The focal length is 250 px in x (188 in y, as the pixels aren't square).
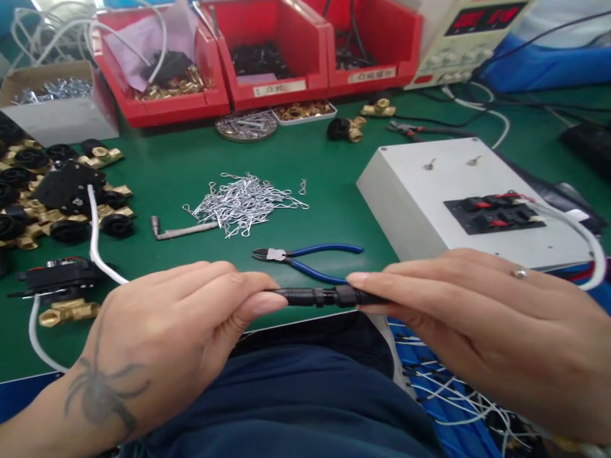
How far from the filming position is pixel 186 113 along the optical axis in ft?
1.212

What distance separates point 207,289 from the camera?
0.100m

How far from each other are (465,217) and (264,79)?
474mm

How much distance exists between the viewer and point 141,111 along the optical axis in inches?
13.38

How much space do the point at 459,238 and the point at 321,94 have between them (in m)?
0.374

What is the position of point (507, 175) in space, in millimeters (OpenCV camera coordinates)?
(196, -69, 309)

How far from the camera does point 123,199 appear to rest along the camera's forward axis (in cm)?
27.8

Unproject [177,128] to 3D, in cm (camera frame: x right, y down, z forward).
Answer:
(-22.4, -23.4, 41.9)

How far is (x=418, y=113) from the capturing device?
1.709 feet

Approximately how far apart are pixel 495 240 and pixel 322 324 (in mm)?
231

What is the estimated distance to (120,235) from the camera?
26.0 centimetres

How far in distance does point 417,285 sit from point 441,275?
0.040ft

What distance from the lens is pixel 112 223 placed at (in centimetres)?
24.9

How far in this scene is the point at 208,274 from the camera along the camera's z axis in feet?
0.370

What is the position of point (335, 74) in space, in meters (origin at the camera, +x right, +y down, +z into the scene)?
(0.040, -0.318, 0.436)

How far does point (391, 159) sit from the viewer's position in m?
0.307
